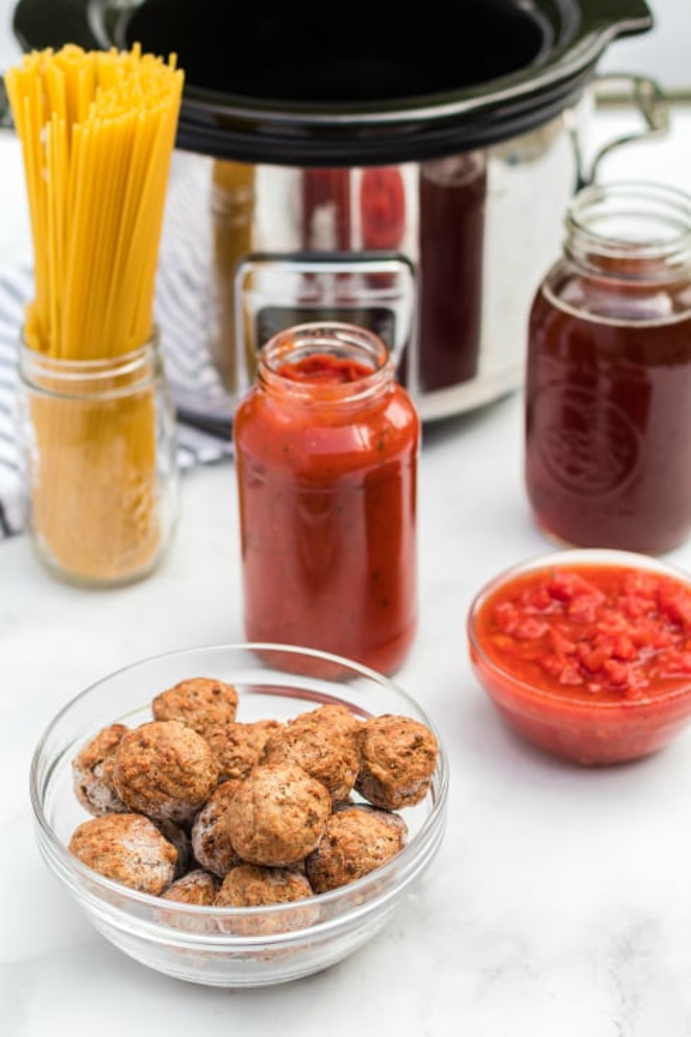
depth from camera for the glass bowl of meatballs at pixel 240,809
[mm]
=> 933 mm
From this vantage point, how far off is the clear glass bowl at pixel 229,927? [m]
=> 0.922 m
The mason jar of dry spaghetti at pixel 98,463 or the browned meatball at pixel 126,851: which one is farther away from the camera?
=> the mason jar of dry spaghetti
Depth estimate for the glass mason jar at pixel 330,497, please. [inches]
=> 42.6 in
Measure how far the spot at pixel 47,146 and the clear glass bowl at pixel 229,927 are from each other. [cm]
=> 37.3 cm
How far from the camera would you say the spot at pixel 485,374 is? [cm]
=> 127.9 cm
